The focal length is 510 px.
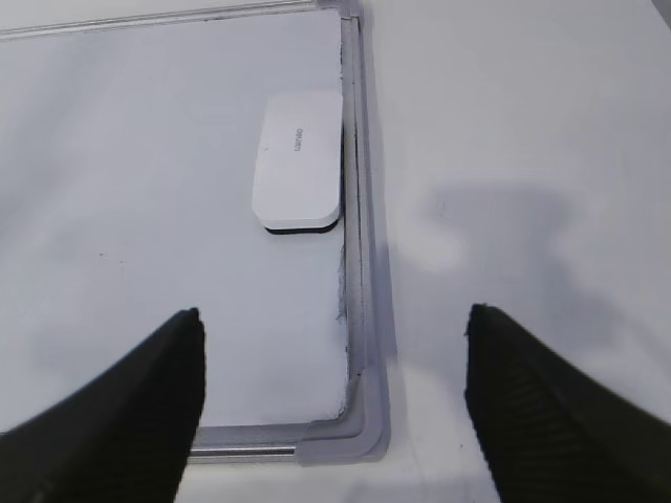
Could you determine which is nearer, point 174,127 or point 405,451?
point 405,451

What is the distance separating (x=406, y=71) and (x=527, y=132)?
0.403ft

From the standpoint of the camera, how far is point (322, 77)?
0.462m

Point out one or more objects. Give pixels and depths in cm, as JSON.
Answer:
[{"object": "eraser", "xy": [300, 174], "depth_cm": 36.7}]

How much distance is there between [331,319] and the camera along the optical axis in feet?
1.041

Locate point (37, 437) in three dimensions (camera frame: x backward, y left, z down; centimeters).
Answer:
(-6.9, 4.0, 2.7)

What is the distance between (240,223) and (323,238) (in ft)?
0.209

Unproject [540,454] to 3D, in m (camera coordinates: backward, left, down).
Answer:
(-0.083, -0.032, 0.035)

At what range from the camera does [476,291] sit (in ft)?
1.065

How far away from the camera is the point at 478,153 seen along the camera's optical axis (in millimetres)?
394

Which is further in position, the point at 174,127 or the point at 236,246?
the point at 174,127

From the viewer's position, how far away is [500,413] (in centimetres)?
9.7

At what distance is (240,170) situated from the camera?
403 mm

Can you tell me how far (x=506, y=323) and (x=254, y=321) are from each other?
0.787ft

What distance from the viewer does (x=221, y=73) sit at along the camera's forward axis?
1.570 ft

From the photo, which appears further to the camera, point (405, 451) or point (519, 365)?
point (405, 451)

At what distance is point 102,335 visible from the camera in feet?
1.074

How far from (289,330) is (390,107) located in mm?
216
